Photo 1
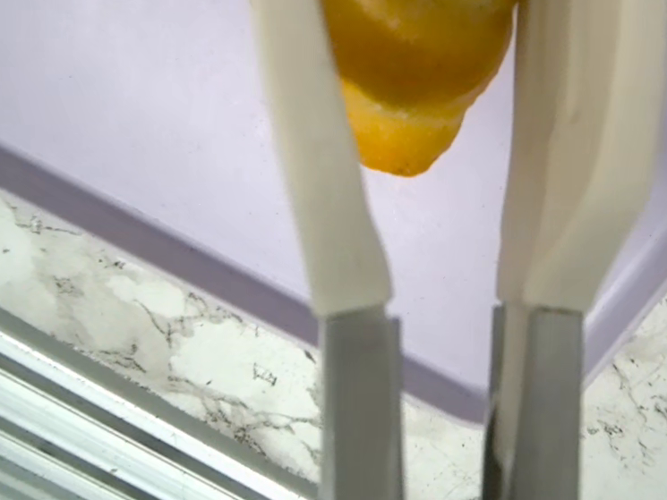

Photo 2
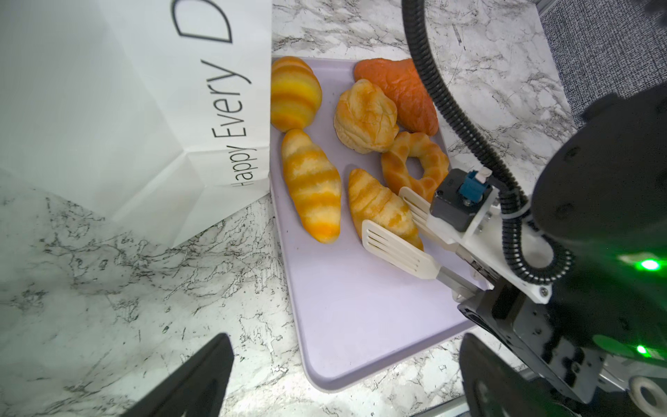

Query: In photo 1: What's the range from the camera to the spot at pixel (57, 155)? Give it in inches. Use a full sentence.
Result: The distance between the lens and the spot at pixel (57, 155) is 8.4 inches.
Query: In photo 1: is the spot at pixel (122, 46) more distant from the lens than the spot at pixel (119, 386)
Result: No
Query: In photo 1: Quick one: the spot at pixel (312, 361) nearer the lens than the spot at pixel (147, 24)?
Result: No
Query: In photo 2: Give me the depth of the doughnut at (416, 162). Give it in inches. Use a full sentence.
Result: From where the picture was taken, the doughnut at (416, 162) is about 13.7 inches away.
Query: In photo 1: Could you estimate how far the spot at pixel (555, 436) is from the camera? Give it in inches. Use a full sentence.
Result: Measured from the camera, the spot at pixel (555, 436) is 2.4 inches away.
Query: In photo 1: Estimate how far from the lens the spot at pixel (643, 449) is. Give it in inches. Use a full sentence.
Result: The spot at pixel (643, 449) lies at roughly 9.0 inches from the camera.
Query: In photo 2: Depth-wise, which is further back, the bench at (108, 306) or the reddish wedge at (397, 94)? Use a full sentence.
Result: Comparing the reddish wedge at (397, 94) and the bench at (108, 306), the more distant object is the reddish wedge.
